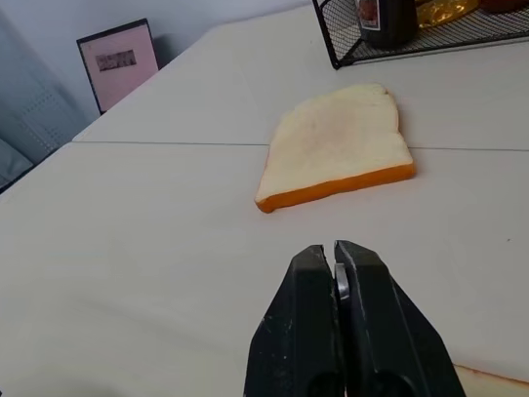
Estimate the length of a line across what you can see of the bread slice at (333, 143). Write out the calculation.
Physical size: about 9.9 cm
Endpoints: (266, 160), (397, 128)
Apparent size = sqrt((397 - 266)^2 + (160 - 128)^2) = 135 px
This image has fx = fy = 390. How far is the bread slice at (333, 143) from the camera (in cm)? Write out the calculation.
Distance = focal length * physical size / apparent size = 390 * 9.9 / 135 = 28.6 cm
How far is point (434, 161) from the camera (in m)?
0.25
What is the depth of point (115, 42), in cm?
87.1
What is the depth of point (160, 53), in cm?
88.5
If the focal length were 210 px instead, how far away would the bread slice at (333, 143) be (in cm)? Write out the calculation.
Distance = focal length * physical size / apparent size = 210 * 9.9 / 135 = 15.4 cm
